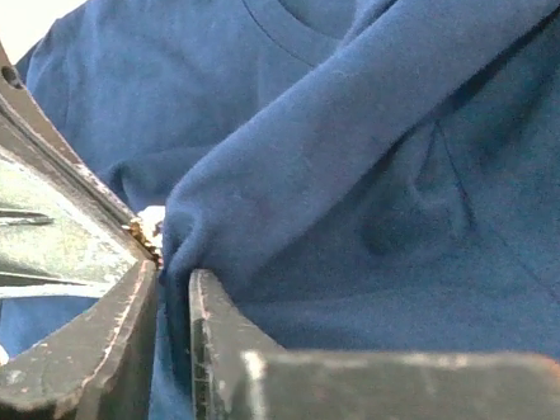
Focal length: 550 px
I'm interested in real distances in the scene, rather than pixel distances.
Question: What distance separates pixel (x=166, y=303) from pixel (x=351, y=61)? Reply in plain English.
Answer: Around 3.3 in.

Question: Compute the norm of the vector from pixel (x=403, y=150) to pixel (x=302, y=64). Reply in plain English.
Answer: Approximately 2.8 in.

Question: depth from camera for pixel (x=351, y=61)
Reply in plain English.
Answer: Roughly 6.2 in from the viewpoint.

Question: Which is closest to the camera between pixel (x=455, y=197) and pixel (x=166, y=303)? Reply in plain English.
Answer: Pixel (x=166, y=303) sits closer.

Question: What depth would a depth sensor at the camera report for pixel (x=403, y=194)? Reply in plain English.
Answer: Looks like 7.3 in.

